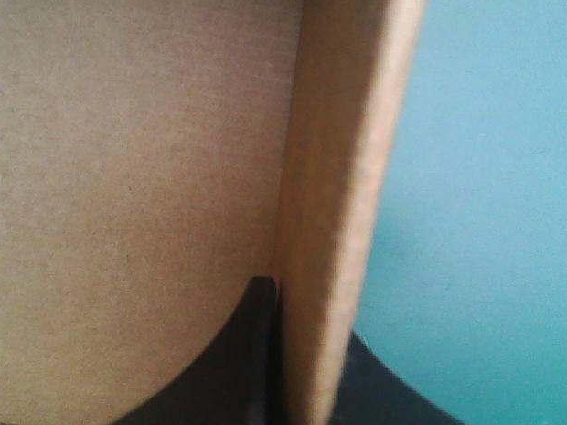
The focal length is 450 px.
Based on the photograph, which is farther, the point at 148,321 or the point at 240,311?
the point at 148,321

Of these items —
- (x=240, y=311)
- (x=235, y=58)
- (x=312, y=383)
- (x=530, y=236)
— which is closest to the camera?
(x=312, y=383)

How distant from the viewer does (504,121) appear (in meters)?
0.159

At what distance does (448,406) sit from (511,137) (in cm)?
10.2

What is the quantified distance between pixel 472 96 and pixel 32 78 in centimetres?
14.6

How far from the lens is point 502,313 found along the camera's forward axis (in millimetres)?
170

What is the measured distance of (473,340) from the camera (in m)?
0.172

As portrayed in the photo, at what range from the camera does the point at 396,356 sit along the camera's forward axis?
172 millimetres

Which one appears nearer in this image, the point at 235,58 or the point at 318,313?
the point at 318,313

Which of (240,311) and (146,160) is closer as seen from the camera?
(240,311)

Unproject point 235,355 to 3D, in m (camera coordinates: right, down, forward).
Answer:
(-0.009, 0.026, 0.083)

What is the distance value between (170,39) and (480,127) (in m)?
0.109

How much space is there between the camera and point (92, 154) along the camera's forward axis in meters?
0.146

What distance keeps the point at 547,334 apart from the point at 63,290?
17.4 cm

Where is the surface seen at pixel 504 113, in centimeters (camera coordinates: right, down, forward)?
(7.7, -3.5, 15.9)

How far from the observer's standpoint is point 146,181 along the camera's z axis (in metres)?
0.142

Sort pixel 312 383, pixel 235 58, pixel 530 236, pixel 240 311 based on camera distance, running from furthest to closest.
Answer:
pixel 530 236
pixel 235 58
pixel 240 311
pixel 312 383

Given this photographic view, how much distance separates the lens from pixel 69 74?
14.2 centimetres

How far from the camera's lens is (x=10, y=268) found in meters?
0.155

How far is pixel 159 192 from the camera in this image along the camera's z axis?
0.142 metres

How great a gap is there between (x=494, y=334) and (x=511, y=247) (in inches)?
1.32

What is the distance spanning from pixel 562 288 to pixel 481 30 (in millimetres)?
98

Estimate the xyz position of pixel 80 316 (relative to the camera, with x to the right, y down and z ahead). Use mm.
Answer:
(-67, 34, 152)
